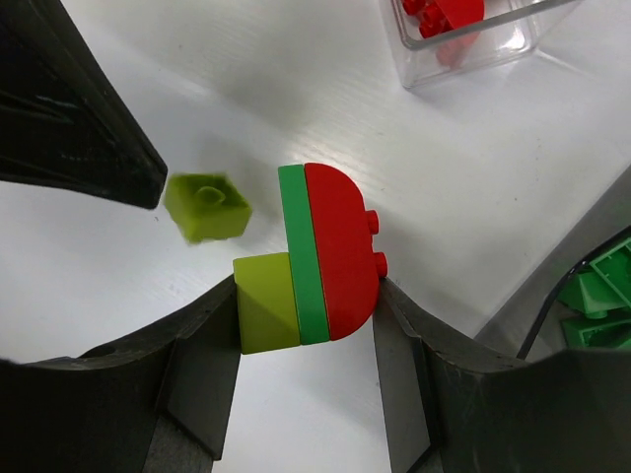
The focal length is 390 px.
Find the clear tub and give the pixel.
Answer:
(463, 44)

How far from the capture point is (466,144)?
216 millimetres

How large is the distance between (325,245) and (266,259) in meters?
0.021

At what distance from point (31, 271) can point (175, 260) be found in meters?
0.110

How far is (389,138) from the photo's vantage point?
223 millimetres

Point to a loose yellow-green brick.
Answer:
[205,206]

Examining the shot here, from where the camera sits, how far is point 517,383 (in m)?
0.043

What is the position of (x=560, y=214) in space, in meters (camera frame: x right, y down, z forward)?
(0.130, -0.011, 0.210)

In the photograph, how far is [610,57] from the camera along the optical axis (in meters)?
0.203

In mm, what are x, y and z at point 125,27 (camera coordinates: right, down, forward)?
(-127, -132, 245)

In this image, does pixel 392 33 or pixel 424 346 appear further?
pixel 392 33

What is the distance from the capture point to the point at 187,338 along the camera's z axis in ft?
0.284

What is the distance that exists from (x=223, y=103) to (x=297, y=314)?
0.162 metres

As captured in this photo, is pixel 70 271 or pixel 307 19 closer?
pixel 307 19

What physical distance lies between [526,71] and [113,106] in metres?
0.204

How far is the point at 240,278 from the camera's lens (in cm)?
13.0

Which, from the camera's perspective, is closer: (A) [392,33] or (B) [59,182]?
(B) [59,182]

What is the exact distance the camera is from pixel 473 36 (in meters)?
0.179

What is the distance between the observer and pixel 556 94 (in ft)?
0.682
